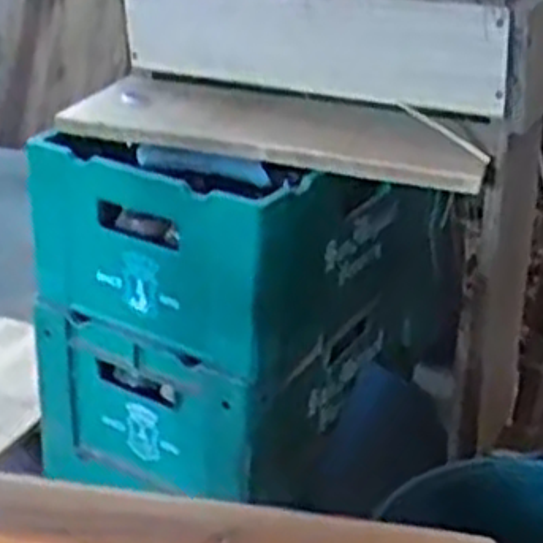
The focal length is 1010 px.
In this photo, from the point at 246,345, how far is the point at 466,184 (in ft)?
0.93

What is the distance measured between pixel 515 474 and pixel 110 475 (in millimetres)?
507

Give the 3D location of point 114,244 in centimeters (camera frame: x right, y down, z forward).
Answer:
(-17.3, -3.0, 111.1)

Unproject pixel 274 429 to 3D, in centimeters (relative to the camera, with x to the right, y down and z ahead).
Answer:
(0.3, 17.6, 113.0)

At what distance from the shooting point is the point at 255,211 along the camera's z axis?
3.271 ft

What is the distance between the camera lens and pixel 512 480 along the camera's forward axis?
3.389ft

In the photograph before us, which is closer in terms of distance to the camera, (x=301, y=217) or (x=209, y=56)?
(x=301, y=217)

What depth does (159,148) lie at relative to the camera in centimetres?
110.6

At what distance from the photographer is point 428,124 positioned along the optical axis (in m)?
1.09

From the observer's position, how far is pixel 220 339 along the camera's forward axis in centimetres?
106.6

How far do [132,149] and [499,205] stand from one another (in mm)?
415

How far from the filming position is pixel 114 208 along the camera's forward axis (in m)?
1.11

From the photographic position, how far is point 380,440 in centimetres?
133.3

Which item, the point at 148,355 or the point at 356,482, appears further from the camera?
the point at 356,482

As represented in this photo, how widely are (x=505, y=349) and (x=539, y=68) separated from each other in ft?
1.90

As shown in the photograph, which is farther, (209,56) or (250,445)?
(209,56)

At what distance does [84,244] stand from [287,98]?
287 millimetres

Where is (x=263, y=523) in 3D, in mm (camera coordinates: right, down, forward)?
(-3, 97, 393)

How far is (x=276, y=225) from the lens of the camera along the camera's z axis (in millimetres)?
1031

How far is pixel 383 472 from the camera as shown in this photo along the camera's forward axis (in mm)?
1329

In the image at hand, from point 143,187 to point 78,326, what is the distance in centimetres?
22.2
